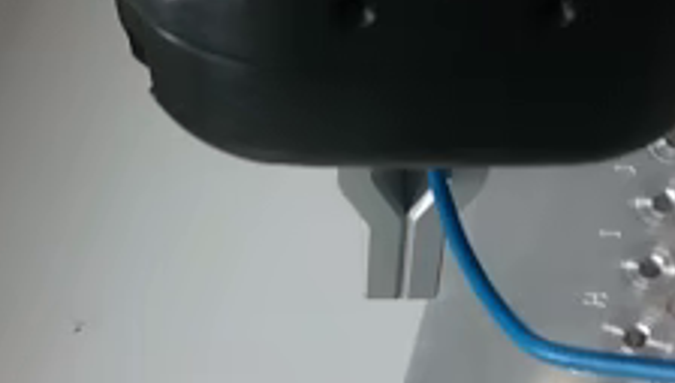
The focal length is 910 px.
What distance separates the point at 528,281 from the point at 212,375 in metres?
0.953

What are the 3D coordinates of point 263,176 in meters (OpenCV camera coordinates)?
(-0.103, -0.021, 1.283)

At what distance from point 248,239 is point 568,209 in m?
0.995

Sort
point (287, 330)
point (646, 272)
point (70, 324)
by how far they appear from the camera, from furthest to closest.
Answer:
point (70, 324) > point (287, 330) > point (646, 272)

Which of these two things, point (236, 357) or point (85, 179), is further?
point (85, 179)

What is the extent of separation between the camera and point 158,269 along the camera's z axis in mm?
1293

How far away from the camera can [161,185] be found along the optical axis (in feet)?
4.505

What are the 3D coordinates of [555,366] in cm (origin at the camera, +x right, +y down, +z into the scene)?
(5.9, 4.7, 24.4)

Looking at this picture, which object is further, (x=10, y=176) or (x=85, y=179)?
(x=10, y=176)

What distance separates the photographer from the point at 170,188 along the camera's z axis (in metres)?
1.361

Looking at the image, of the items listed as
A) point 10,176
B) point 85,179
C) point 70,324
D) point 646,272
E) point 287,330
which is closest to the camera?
point 646,272

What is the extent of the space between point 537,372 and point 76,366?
1.135m

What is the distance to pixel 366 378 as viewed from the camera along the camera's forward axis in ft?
3.477

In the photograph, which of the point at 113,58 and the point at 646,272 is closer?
the point at 646,272

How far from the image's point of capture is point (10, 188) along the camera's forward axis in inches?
60.65

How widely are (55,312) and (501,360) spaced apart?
1198 millimetres

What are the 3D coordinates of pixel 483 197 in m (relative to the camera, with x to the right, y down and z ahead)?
(0.045, 0.002, 0.281)

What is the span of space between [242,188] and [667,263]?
1.070m

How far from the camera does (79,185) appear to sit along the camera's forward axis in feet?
4.794

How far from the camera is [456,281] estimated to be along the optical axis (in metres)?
0.271

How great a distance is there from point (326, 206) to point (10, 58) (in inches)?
32.79

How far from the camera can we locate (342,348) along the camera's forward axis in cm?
109.3

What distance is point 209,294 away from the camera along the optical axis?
1.229m
